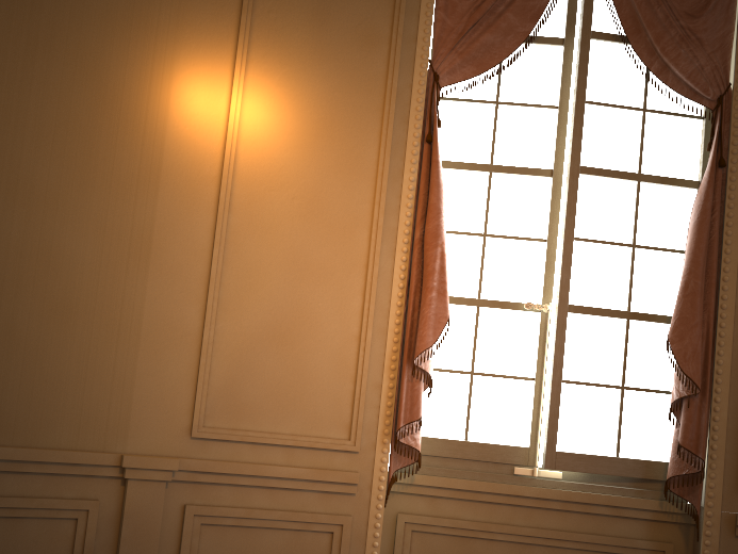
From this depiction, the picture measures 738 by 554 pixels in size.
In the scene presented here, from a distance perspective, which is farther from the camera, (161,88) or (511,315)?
(511,315)

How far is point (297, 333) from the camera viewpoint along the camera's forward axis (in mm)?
3923

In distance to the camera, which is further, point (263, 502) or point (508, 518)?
point (508, 518)

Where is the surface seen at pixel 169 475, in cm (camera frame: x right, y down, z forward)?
(-77, 77, 364)

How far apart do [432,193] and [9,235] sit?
5.51 ft

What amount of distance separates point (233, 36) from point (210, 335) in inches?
48.8

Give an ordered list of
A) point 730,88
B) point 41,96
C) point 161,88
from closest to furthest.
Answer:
1. point 41,96
2. point 161,88
3. point 730,88

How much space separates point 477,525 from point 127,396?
63.4 inches

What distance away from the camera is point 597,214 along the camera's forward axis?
419 cm

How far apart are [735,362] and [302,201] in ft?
6.27

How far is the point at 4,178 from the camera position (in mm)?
3492

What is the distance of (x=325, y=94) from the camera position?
4059 millimetres

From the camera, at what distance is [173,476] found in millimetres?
3688

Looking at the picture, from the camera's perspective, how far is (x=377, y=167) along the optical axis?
4.08 metres

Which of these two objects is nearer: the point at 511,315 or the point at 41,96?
the point at 41,96

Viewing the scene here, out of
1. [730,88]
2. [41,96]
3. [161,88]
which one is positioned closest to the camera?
[41,96]

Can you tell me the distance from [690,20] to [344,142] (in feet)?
5.22

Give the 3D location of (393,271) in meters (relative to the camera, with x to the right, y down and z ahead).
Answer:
(0.10, -0.02, 4.03)

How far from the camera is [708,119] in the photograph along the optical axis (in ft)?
13.4

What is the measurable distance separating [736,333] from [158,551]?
2.50 metres

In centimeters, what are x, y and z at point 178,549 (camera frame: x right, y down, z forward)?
(-75, 107, 369)

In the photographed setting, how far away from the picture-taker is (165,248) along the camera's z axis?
3.77 meters

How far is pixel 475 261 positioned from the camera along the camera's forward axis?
430 cm
